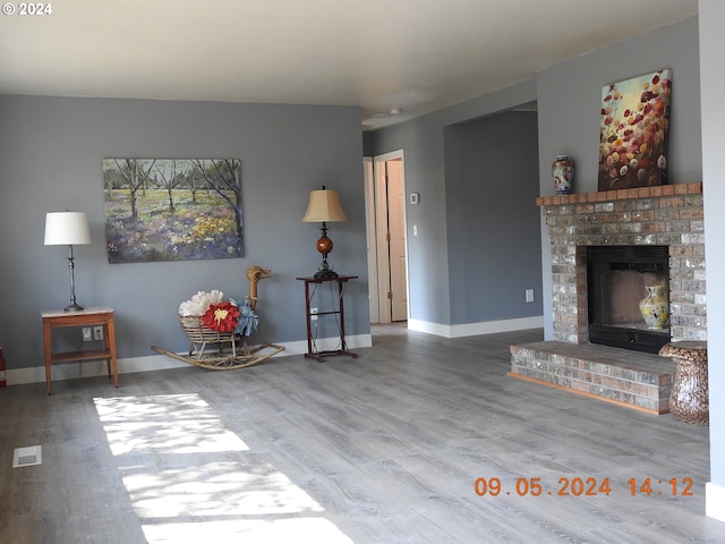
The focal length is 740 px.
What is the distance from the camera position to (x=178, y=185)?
6410 millimetres

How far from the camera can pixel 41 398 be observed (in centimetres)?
537

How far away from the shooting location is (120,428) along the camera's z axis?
4395mm

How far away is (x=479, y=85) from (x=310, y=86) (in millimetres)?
1466

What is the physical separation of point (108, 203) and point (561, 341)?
3859 millimetres

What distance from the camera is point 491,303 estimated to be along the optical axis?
781 centimetres

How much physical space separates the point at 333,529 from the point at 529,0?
9.70 feet

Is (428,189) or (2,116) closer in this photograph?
(2,116)

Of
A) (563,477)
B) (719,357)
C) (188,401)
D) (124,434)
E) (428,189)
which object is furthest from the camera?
(428,189)

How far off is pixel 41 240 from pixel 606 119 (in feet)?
14.7

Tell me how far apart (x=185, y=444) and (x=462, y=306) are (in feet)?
13.8

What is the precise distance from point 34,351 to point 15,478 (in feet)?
8.80

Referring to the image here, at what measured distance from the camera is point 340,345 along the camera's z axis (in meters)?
7.11

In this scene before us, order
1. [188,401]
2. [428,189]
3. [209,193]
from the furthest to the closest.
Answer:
[428,189] → [209,193] → [188,401]

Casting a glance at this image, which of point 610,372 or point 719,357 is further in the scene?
point 610,372

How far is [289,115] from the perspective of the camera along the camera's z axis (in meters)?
6.88

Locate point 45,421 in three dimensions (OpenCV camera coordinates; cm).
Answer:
(-200, 94, 466)

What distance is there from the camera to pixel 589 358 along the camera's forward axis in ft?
15.8

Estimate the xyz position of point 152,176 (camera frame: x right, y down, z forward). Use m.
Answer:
(-1.80, -0.82, 6.33)

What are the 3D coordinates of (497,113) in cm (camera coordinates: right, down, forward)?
(125, -146, 679)

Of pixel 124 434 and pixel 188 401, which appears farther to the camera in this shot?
pixel 188 401

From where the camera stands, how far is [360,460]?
3582mm

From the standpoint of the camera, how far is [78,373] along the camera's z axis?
20.2 ft
